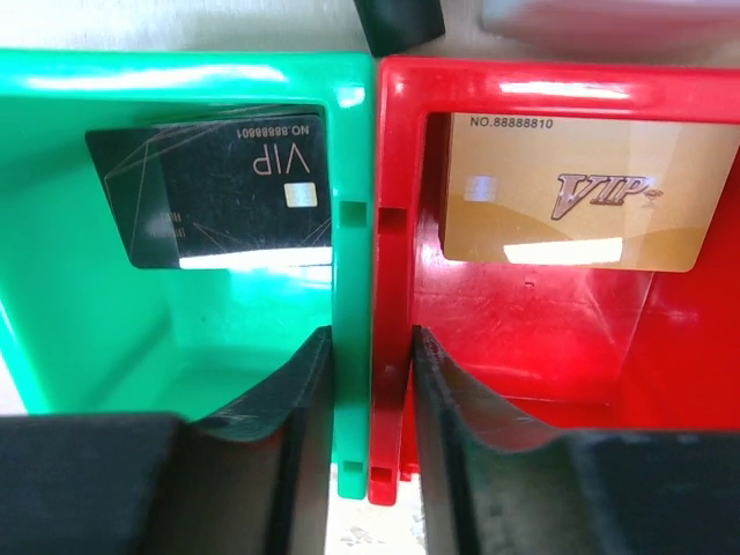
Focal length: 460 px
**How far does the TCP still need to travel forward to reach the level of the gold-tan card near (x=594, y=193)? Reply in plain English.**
The gold-tan card near (x=594, y=193): 3.3 cm.

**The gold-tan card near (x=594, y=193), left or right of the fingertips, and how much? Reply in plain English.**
Close to 7.0 cm to the right.

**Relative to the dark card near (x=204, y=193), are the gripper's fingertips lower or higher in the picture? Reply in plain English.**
The gripper's fingertips are lower in the picture.

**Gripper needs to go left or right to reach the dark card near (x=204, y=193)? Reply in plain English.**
The answer is left.

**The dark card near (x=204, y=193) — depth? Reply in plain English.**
15.1 cm or so.

